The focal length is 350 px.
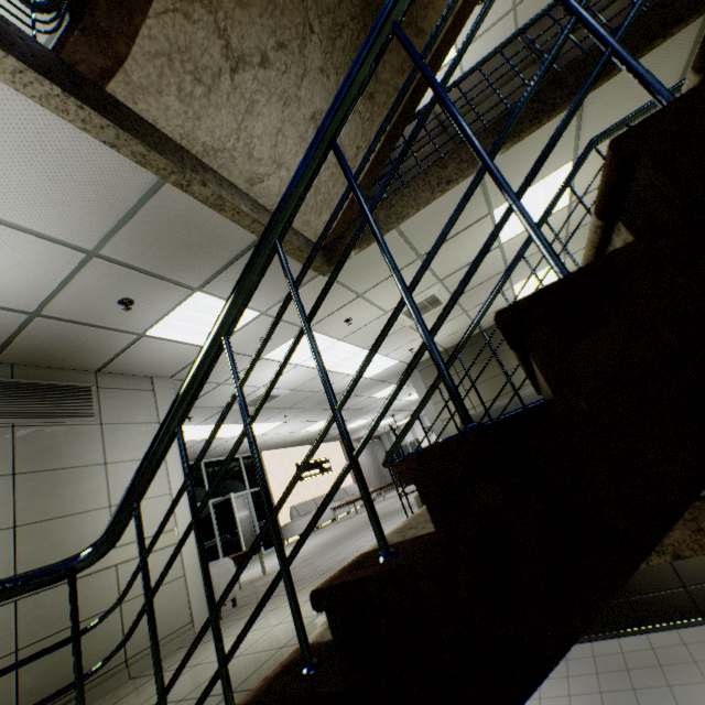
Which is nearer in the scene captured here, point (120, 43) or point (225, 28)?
point (120, 43)

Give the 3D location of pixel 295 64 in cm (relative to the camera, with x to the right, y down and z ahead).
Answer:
(-44, -225, 276)

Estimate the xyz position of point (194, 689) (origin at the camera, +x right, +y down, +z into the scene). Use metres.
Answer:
(-1.12, 2.39, 2.51)

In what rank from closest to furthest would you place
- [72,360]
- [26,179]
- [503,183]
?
[503,183]
[26,179]
[72,360]

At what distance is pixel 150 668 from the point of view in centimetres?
347

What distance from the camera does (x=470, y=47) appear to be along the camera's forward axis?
6.05 metres

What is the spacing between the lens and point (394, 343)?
756 cm

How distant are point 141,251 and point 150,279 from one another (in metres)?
0.39

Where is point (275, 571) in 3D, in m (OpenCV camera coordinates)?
(-1.45, 4.13, 6.66)

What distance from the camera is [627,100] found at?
3488mm

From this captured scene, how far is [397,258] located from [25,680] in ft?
17.5

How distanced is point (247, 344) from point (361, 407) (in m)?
7.73

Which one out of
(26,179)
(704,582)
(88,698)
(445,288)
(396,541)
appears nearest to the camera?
(396,541)

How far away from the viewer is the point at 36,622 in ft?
10.1

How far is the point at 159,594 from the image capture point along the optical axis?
393 centimetres

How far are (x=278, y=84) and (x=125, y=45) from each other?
107 centimetres

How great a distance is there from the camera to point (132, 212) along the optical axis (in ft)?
8.89

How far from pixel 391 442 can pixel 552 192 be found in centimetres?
1947

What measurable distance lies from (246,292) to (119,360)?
4.27 m

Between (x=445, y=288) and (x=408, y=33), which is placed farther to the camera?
(x=445, y=288)

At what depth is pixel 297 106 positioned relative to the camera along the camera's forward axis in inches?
116

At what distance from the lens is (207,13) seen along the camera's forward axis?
221cm
